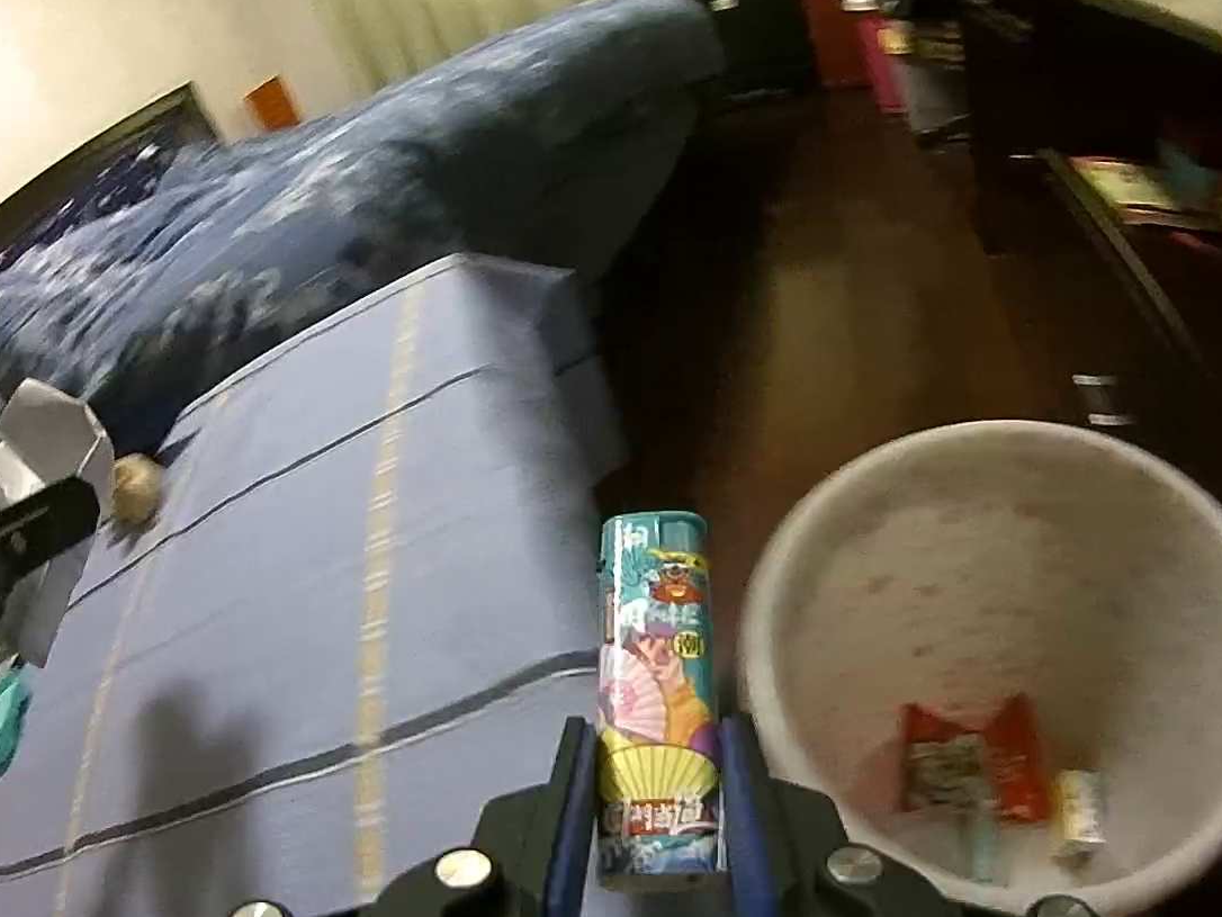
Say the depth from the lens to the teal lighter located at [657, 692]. 12.6 centimeters
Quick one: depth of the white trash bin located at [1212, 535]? 22.6 centimeters
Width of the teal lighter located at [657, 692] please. 2.2 centimeters
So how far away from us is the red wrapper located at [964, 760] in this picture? 41.1 centimeters
